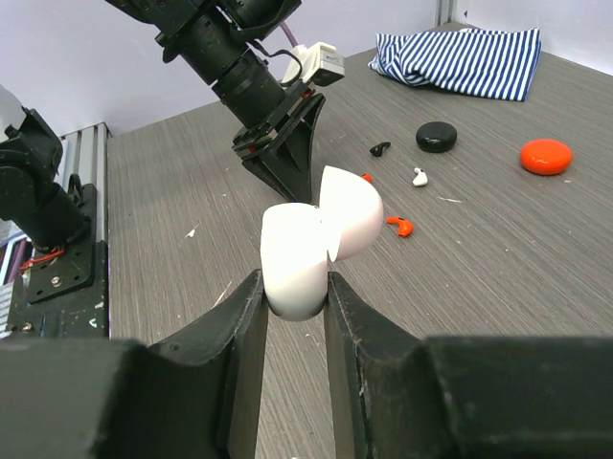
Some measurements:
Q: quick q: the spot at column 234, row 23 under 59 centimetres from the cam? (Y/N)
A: Y.
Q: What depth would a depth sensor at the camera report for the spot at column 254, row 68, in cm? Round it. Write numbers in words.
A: Thirty-six centimetres.
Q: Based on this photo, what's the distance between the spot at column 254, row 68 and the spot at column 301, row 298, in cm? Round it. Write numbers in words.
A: Thirty-one centimetres.
